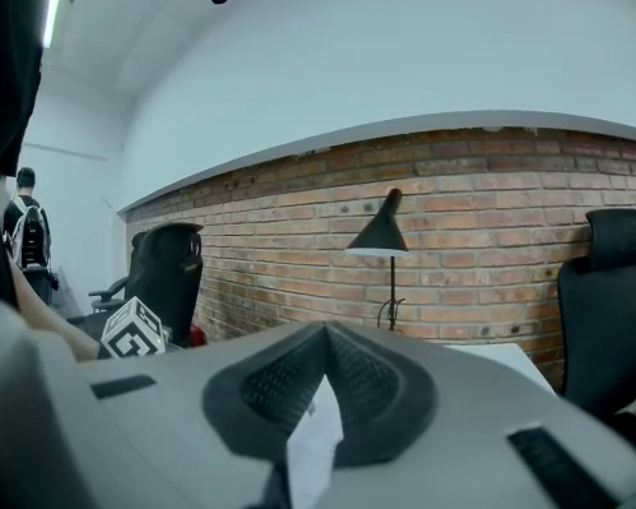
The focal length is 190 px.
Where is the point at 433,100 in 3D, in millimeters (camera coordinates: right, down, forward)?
(325, -417, 378)

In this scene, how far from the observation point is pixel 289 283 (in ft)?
2.640

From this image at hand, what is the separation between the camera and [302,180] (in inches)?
28.91

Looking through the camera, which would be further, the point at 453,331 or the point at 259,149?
the point at 259,149

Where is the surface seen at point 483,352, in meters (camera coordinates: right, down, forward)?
(0.500, 0.321, 0.460)

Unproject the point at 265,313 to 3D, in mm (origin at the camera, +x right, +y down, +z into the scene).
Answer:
(-241, 275, 878)

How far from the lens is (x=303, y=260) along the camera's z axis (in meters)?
0.764

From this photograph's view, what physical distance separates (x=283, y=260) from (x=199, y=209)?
0.709 meters

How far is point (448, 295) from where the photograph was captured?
55.2cm

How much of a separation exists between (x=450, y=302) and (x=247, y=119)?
3.381 ft

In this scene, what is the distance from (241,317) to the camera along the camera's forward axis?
956 millimetres

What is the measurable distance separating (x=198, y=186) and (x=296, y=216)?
79.0 centimetres

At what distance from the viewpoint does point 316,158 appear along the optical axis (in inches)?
27.49

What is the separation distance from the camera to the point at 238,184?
0.896m

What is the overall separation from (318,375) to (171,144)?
59.75 inches

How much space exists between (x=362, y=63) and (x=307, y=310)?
3.067ft

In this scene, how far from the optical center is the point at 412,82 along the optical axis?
392mm

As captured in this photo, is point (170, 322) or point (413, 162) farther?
point (170, 322)

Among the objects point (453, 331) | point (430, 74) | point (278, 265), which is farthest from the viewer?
point (278, 265)

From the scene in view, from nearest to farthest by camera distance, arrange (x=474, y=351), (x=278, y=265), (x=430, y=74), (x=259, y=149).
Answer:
(x=430, y=74)
(x=474, y=351)
(x=259, y=149)
(x=278, y=265)

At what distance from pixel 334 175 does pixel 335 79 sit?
1.127 feet

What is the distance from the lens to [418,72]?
1.236 ft

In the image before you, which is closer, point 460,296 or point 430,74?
point 430,74
